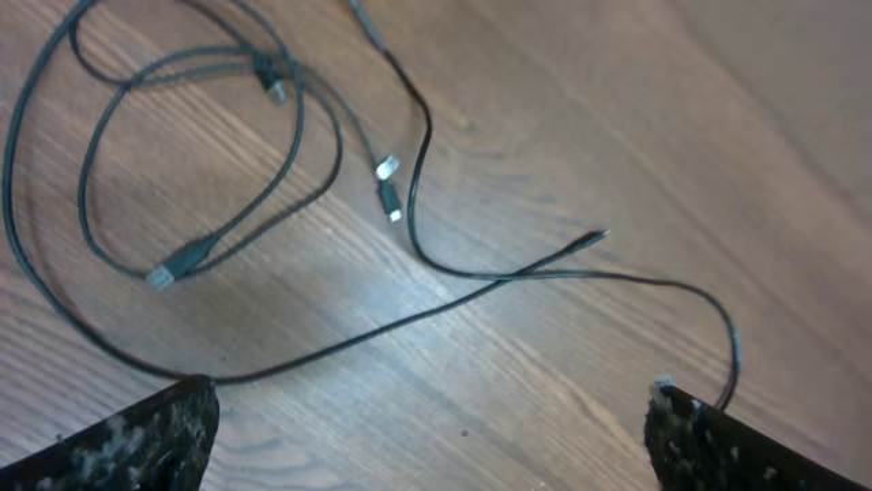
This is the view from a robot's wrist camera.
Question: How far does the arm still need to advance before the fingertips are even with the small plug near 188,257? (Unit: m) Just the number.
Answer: 0.187

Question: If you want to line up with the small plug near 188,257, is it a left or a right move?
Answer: left

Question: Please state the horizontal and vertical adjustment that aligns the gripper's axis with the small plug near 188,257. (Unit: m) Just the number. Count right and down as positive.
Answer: -0.164, 0.062

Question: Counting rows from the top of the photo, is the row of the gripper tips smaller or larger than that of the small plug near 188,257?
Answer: larger

